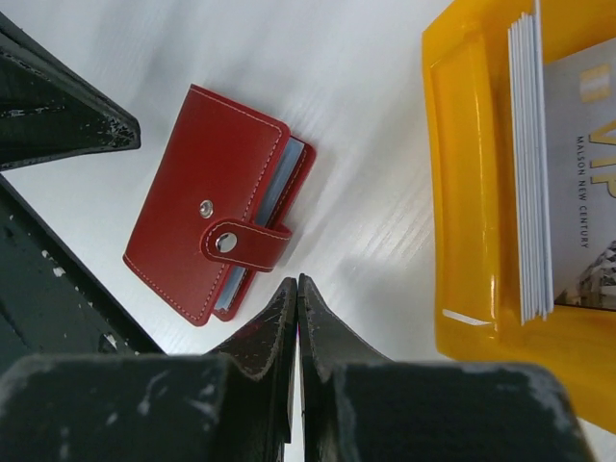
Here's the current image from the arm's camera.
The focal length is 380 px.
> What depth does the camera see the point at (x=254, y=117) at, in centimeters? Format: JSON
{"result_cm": 17}
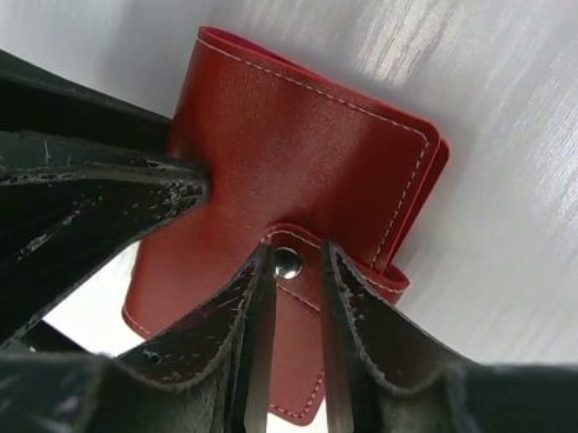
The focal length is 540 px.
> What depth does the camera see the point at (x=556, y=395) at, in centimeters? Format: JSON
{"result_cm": 3}
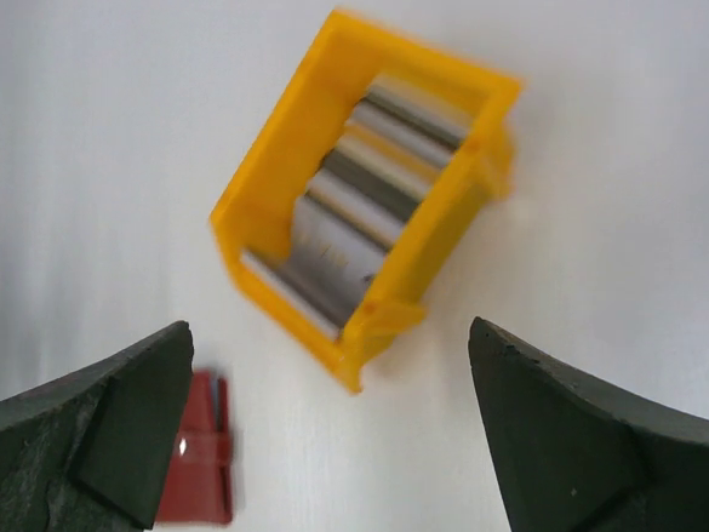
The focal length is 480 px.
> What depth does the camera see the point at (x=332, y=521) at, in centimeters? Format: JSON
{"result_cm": 30}
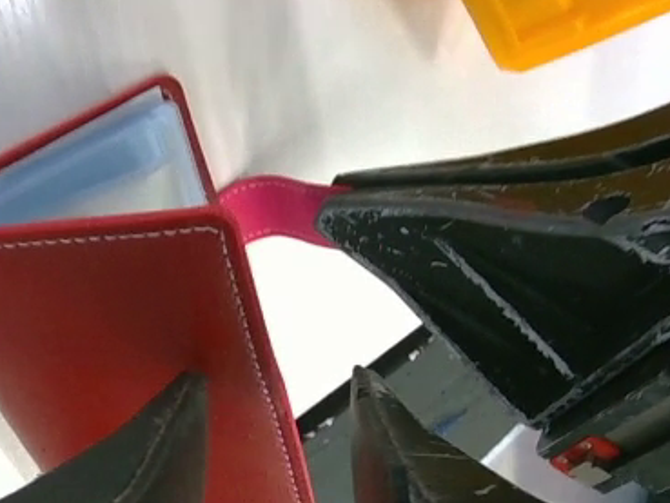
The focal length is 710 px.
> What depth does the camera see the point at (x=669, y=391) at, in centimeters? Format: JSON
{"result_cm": 15}
